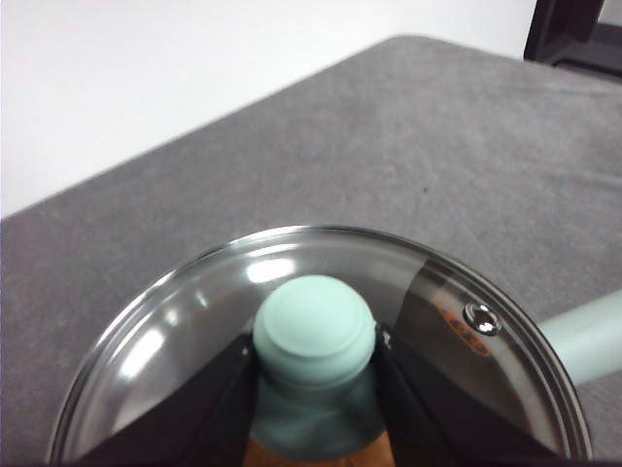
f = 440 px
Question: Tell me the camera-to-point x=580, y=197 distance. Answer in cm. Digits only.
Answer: 43.3

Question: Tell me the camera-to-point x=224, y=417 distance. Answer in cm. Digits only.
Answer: 8.7

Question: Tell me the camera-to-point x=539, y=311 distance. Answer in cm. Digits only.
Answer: 33.6

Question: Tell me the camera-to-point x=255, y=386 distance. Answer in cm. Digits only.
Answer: 11.0

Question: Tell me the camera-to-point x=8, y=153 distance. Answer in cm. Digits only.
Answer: 41.9

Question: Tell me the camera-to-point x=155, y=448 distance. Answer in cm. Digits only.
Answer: 7.0

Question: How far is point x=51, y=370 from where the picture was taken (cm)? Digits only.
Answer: 31.3

